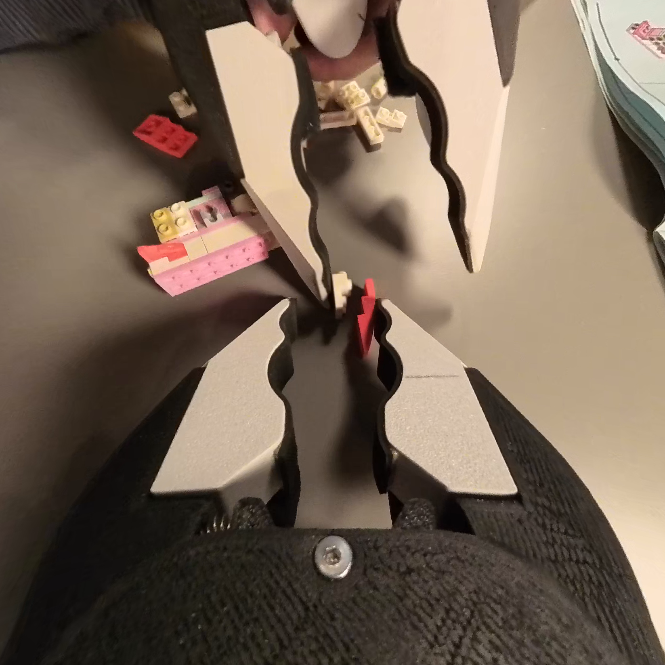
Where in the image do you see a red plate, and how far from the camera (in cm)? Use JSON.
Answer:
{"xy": [163, 136], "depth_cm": 18.2}

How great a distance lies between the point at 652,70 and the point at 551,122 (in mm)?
70

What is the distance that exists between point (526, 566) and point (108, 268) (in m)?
0.194

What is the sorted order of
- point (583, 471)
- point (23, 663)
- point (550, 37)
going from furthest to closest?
point (550, 37)
point (583, 471)
point (23, 663)

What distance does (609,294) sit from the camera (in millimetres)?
154

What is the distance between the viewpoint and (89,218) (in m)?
0.173

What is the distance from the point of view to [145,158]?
0.602 feet

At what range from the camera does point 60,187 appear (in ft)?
0.587

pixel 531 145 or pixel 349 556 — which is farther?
pixel 531 145

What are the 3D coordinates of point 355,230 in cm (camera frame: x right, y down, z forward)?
(1.2, -5.3, 16.8)

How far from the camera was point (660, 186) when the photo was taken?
0.170 m

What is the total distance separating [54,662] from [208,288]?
0.447 ft

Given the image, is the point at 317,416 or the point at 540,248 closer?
the point at 317,416

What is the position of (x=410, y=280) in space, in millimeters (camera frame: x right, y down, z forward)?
(38, -26, 159)

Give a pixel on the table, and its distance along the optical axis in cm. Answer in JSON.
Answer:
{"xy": [53, 362], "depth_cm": 15.1}

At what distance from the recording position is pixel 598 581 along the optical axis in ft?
0.165

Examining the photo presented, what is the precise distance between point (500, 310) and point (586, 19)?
0.218 m

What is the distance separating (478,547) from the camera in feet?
0.167

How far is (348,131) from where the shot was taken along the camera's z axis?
7.33 inches
